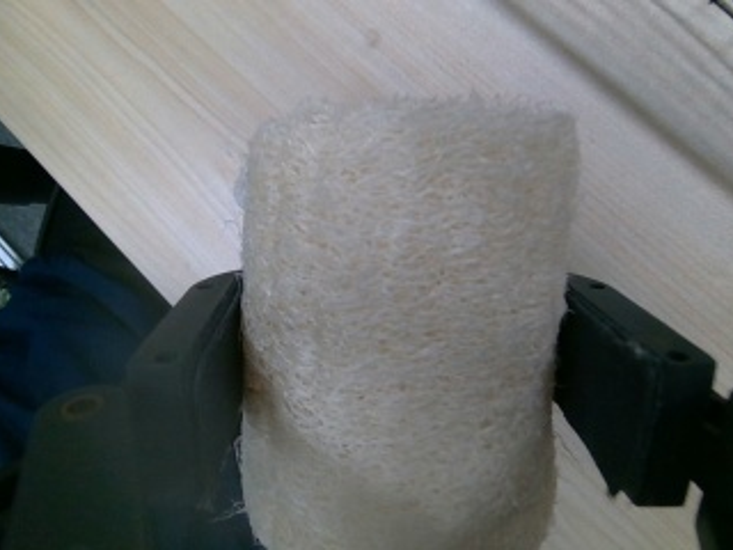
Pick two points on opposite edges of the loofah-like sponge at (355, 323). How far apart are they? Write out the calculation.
True size ≈ 5.1 cm
Endpoints: (242, 322), (556, 325)
Size in the image = √((556 − 242)² + (325 − 322)²) = 314 px
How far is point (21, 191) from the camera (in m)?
0.492
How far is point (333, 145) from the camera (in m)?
0.069
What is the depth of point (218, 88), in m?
0.206
